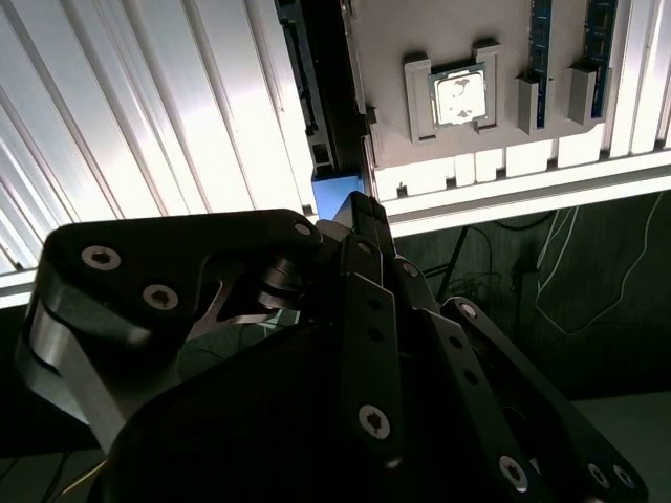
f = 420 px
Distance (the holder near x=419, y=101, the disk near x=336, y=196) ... 154 millimetres
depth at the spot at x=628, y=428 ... 1632 millimetres
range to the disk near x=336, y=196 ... 170 millimetres
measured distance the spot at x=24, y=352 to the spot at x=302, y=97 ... 117 millimetres
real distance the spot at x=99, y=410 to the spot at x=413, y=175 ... 297 millimetres
